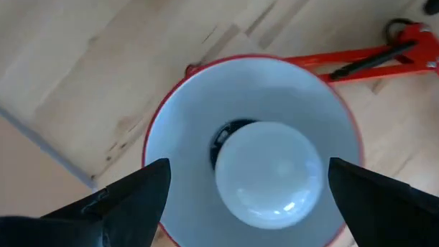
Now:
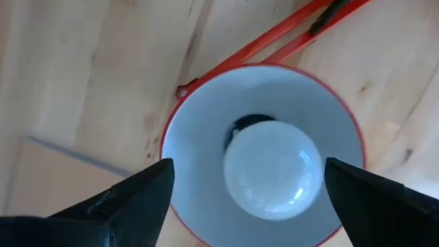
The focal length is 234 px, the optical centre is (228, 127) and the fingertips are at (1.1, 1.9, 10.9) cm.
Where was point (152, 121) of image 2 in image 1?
[126, 126]
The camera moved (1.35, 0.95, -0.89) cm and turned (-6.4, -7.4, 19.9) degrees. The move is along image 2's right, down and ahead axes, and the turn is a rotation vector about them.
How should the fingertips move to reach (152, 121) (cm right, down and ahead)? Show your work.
Match in image 1: (126, 126)
Lens distortion: small
Corrected for the turn = (126, 126) rotated by (6.4, 7.4, -19.9) degrees = (161, 129)
Shift in x = 161 - 152 = 9 px, too small to triangulate
Depth by eye: about 26.5 cm
Right of the camera = (x - centre x) * depth / focal length = (152 - 228) * 26.5 / 234 = -8.6 cm
Down from the camera = (y - centre y) * depth / focal length = (121 - 127) * 26.5 / 234 = -0.7 cm
Offset = (right, down, depth) - fingertips = (-8.6, -0.7, 26.5) - (1.1, 1.9, 10.9) = (-9.7, -2.6, 15.6) cm
Is that point where the fingertips would close? no
